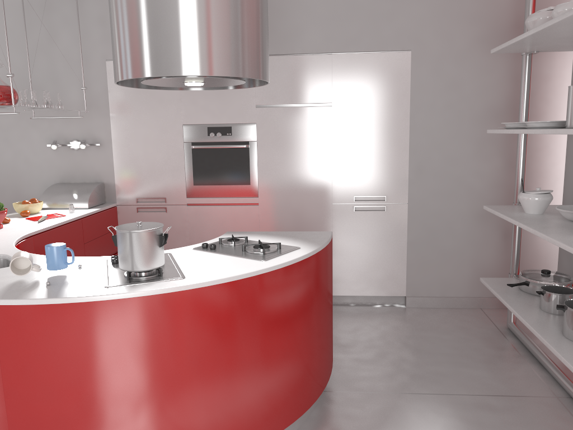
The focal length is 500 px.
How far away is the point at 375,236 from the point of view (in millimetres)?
4019

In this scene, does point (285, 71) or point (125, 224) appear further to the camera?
point (285, 71)

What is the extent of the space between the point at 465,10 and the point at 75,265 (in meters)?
3.22

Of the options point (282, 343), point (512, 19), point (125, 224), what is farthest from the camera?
point (512, 19)

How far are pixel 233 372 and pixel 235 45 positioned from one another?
1.29 metres

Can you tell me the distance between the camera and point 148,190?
162 inches

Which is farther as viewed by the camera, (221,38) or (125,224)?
(125,224)

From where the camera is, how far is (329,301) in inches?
106

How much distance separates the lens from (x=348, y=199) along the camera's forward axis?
399cm

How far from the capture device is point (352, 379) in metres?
2.91

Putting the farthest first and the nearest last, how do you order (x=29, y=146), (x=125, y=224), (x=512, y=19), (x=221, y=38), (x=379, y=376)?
1. (x=29, y=146)
2. (x=512, y=19)
3. (x=379, y=376)
4. (x=125, y=224)
5. (x=221, y=38)

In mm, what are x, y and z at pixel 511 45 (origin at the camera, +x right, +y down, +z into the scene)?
(1324, -995, 2917)

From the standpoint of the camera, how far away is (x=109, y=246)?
401 centimetres

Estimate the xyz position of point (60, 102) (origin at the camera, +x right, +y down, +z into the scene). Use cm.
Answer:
(-171, -85, 376)

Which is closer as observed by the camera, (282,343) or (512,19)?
(282,343)

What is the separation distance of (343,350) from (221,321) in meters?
1.55

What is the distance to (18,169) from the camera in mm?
4177

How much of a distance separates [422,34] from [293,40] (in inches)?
38.2

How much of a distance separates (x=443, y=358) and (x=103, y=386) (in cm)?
217

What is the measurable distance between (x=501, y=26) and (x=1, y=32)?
12.8 ft

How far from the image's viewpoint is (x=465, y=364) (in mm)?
3081

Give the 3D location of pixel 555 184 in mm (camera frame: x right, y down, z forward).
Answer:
(2083, -236, 3836)

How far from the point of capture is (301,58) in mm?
3835
